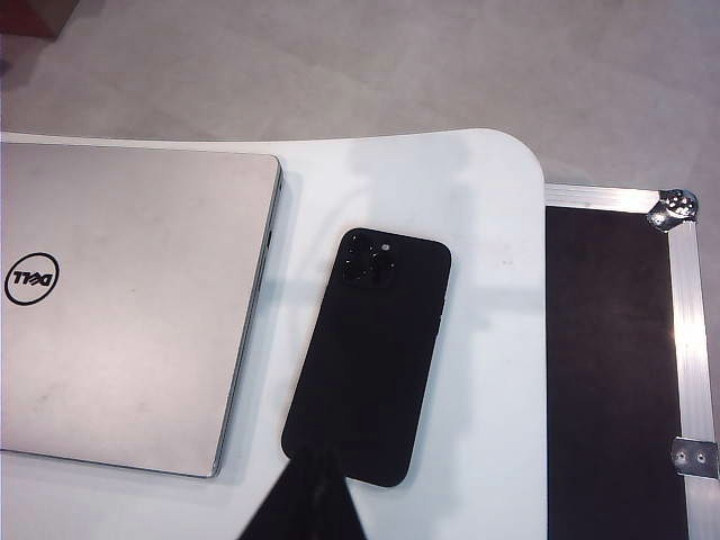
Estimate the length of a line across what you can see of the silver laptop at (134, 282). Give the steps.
Actual size ≈ 23.0 cm
Endpoints: (125, 465), (141, 148)
Size in the image = sqrt((141 - 125)^2 + (465 - 148)^2) = 317 px
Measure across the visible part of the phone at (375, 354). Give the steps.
Actual size ≈ 7.7 cm
Endpoints: (312, 339), (428, 368)
Size in the image = sqrt((428 - 312)^2 + (368 - 339)^2) = 120 px
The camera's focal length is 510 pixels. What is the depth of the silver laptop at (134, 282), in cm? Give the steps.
Depth = focal length * actual size / size in the image = 510 * 23.0 / 317 = 37.0 cm
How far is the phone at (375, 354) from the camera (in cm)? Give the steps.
Depth = focal length * actual size / size in the image = 510 * 7.7 / 120 = 32.7 cm
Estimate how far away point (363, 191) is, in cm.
38.9
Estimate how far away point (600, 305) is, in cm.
51.4
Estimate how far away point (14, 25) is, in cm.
144.5
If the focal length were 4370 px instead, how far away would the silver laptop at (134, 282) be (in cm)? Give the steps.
Depth = focal length * actual size / size in the image = 4370 * 23.0 / 317 = 317.1 cm
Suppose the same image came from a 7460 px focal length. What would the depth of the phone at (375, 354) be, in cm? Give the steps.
Depth = focal length * actual size / size in the image = 7460 * 7.7 / 120 = 478.7 cm
